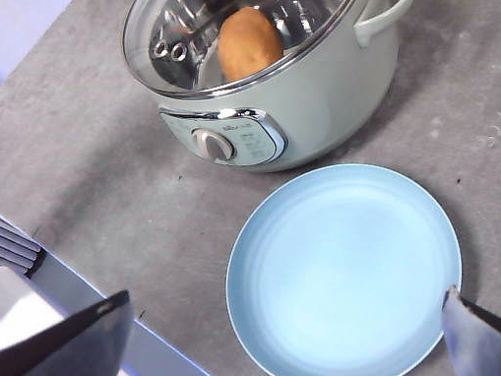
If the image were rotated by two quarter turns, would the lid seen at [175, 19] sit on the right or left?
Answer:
right
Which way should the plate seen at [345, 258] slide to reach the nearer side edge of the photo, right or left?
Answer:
right
